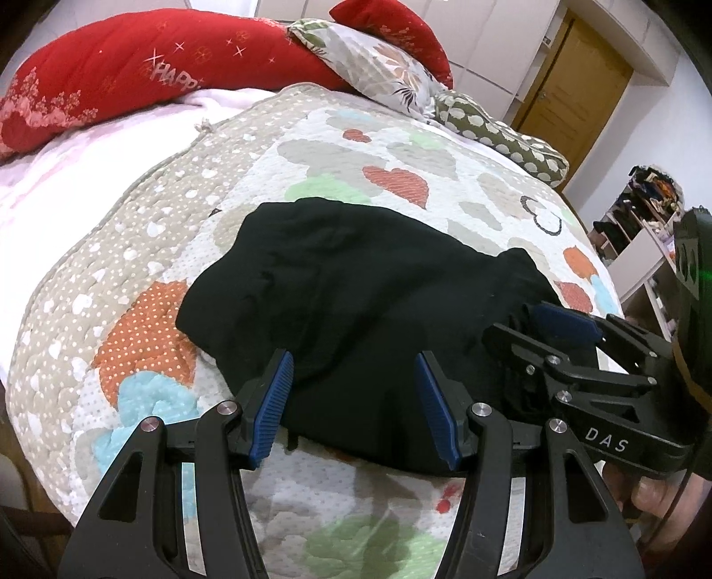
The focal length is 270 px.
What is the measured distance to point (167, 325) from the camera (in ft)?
0.471

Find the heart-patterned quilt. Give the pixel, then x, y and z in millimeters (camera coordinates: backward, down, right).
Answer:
(392,178), at (-332, -147, 52)

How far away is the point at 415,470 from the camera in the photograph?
0.127 metres

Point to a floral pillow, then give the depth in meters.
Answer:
[370, 63], 0.470 meters

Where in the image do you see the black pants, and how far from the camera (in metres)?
(356,303), 0.162 metres

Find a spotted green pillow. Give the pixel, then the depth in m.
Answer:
(503, 134), 0.558 m

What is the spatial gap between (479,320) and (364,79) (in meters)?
0.616

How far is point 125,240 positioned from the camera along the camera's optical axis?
6.48 inches

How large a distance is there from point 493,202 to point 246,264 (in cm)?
39.0

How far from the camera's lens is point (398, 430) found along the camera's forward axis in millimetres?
134

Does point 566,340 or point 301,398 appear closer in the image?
point 301,398

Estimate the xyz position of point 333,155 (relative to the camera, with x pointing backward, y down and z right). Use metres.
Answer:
(-0.332, -0.182, -0.026)

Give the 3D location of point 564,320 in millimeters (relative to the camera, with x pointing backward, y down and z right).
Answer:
(-154, 20, 153)

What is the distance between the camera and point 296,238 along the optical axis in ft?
0.556

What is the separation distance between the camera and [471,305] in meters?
0.202

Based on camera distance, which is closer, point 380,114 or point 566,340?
point 566,340

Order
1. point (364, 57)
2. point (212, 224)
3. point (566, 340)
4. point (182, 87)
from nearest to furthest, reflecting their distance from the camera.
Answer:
point (566, 340) < point (212, 224) < point (182, 87) < point (364, 57)

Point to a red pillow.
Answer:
(134, 76)

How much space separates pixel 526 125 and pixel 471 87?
100.1 centimetres

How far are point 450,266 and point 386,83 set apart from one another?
1.795 feet

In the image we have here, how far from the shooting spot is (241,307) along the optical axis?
0.134 m

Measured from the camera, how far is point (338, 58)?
467mm
